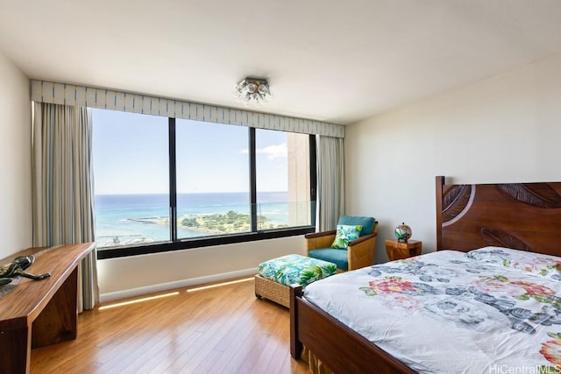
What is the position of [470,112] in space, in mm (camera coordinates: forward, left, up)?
(2863, -2010, 789)

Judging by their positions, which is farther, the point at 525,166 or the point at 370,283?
the point at 525,166

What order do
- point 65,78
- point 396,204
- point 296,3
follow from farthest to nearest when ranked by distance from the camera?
point 396,204 > point 65,78 > point 296,3

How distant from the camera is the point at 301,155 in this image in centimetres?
451

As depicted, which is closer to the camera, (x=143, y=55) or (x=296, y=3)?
(x=296, y=3)

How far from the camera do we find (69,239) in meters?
2.72

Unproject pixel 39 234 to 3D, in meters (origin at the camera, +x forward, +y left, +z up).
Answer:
(2.58, 2.30, -0.45)

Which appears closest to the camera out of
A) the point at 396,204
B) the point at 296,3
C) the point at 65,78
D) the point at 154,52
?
the point at 296,3

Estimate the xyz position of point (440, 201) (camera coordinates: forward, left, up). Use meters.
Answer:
(3.07, -1.81, -0.16)

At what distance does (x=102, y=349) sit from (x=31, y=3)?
2383 mm

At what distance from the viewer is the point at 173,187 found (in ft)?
11.3

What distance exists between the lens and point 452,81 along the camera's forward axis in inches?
110

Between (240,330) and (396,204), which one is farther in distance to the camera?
(396,204)

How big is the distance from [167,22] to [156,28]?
12 centimetres

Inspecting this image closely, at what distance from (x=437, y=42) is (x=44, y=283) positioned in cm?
302

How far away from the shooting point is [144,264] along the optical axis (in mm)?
3184

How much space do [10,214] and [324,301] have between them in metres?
2.54

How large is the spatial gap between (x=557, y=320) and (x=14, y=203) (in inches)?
145

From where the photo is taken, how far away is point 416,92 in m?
3.07

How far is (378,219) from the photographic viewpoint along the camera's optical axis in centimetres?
399

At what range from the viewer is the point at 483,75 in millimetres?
2641

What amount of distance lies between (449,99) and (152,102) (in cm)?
337

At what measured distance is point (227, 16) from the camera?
5.56 ft
